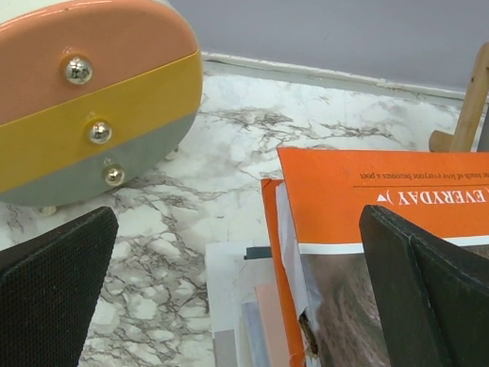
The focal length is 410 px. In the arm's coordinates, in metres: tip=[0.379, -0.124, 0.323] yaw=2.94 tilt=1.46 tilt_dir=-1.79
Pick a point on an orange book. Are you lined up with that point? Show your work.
Orange book: pixel (485, 198)
Where the gripper would land if lowered straight down: (209, 353)
Gap right in the picture: about 0.141 m
Gap up in the picture: about 0.040 m
Picture right, in the arm's axes = (cos(yaw), sin(yaw)) = (cos(2.94), sin(2.94)) = (-0.980, 0.200)
Picture up, in the arm's axes = (-sin(yaw), cos(yaw)) = (-0.200, -0.980)
Move = gap right * picture right + gap up * picture up = 0.141 * (-0.980, 0.200) + 0.040 * (-0.200, -0.980) = (-0.146, -0.011) m
Target = tip + move = (0.379, -0.124) + (-0.146, -0.011) = (0.233, -0.135) m
Distance to move = sqrt((-0.146)^2 + (-0.011)^2) = 0.146 m
Lined up (within 0.02 m)? 0.146 >= 0.02, so no
